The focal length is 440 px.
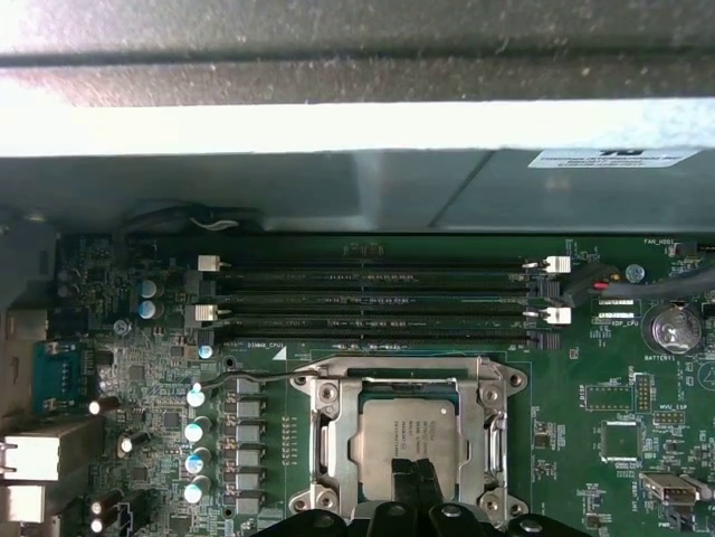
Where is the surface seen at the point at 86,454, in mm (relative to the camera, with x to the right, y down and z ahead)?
(-116, 77, 186)

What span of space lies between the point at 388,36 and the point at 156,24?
0.025m

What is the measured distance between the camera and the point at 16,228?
0.480 feet

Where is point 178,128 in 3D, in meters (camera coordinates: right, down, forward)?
(-0.020, -0.016, 0.049)

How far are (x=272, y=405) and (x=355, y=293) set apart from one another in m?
0.062

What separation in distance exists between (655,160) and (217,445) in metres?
0.191

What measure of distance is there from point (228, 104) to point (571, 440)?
0.652ft

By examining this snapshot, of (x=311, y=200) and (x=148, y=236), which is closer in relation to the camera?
(x=311, y=200)

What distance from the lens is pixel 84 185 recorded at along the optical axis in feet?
0.410

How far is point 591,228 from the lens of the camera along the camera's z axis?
18.7cm

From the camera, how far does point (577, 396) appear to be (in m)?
0.190

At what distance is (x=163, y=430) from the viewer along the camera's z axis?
0.197 meters

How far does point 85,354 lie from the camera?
0.199 metres

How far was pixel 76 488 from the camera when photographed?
0.617ft

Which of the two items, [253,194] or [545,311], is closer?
[253,194]

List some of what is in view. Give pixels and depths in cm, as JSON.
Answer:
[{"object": "cpu cover", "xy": [336, 442], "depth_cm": 18.5}]

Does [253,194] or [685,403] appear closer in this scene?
[253,194]

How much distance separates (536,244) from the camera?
19.3cm
